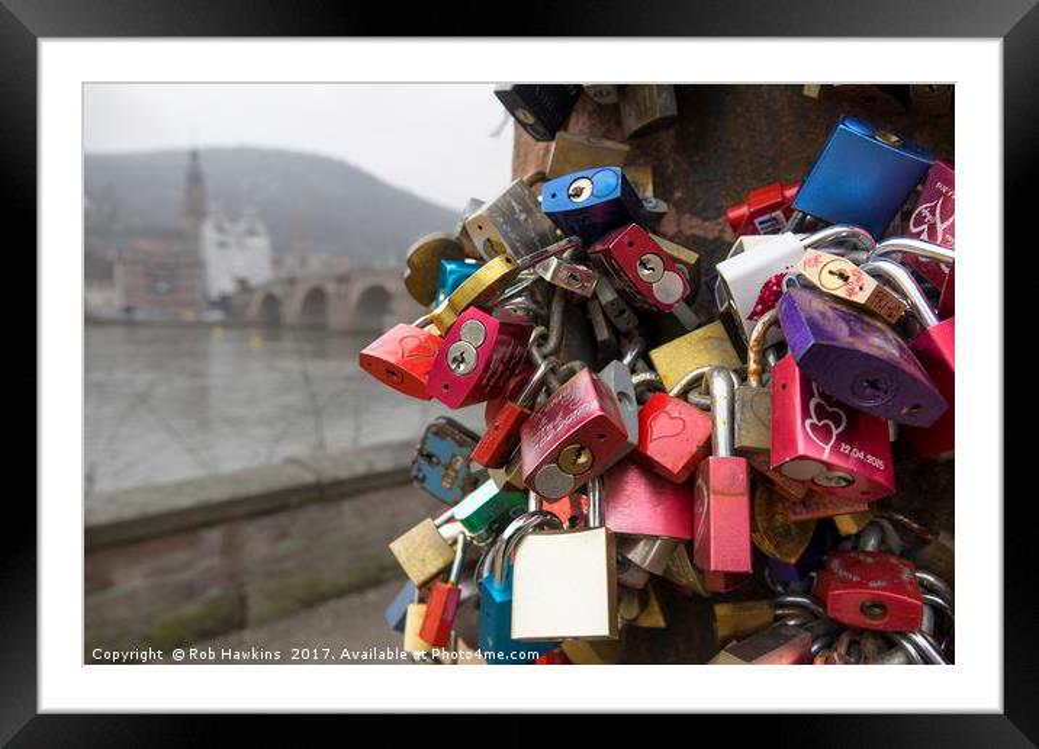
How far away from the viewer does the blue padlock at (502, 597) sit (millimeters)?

317 mm

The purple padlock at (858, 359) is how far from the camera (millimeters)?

221 mm

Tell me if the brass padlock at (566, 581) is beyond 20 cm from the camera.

Yes

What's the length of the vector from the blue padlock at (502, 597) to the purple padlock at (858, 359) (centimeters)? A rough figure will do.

16 cm

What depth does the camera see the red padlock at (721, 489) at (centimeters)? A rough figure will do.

25 cm

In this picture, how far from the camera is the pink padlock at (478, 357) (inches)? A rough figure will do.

11 in

